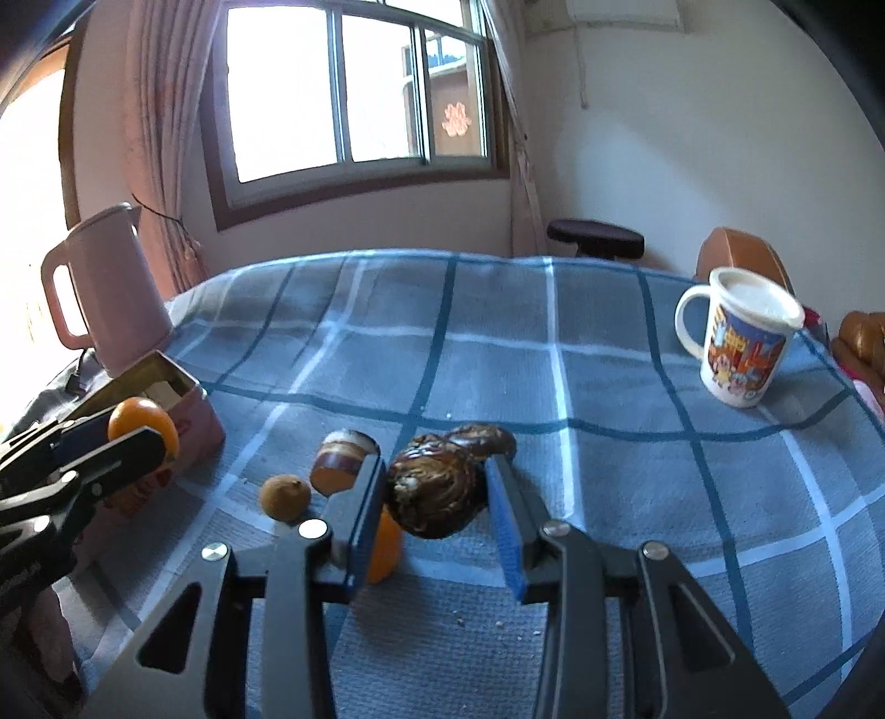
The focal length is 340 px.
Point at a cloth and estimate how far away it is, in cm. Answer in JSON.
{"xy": [391, 345], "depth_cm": 30.2}
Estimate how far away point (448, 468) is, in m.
0.114
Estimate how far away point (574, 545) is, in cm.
6.9
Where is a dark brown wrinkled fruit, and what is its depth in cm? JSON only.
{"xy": [435, 483], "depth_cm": 11.0}
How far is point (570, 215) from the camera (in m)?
2.149
